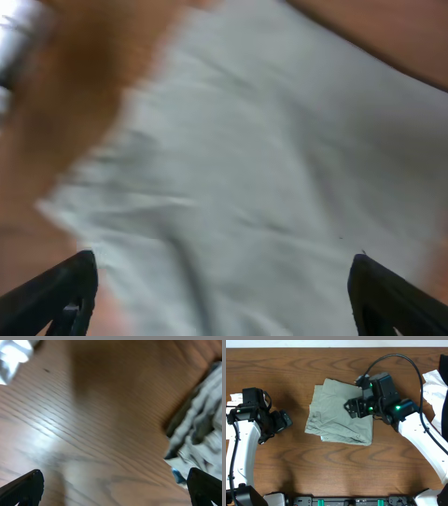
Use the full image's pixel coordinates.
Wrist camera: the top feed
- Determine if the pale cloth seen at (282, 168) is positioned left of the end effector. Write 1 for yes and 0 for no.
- 0
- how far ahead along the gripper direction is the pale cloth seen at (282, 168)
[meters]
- 0.175 m or so.
